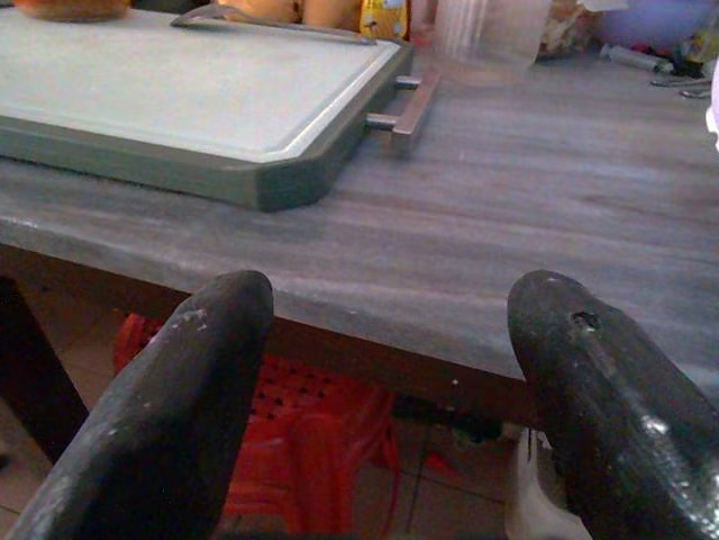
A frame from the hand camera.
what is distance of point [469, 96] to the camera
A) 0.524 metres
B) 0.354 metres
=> B)
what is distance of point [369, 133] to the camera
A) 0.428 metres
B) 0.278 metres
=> B)
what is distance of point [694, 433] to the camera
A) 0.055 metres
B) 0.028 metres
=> A)
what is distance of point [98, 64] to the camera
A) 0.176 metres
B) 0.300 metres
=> B)
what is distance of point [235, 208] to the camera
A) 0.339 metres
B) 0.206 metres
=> B)
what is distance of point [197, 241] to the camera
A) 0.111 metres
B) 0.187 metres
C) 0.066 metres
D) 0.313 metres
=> B)
